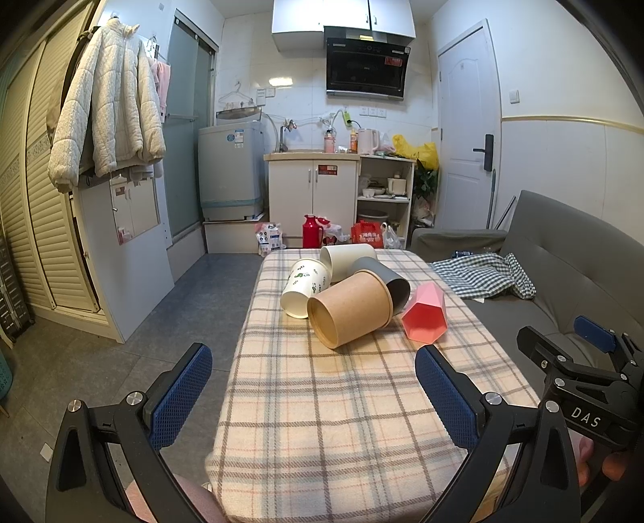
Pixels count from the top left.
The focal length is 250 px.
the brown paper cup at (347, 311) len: 11.4cm.
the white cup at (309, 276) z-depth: 38.3cm.
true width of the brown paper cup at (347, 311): 7.5cm.
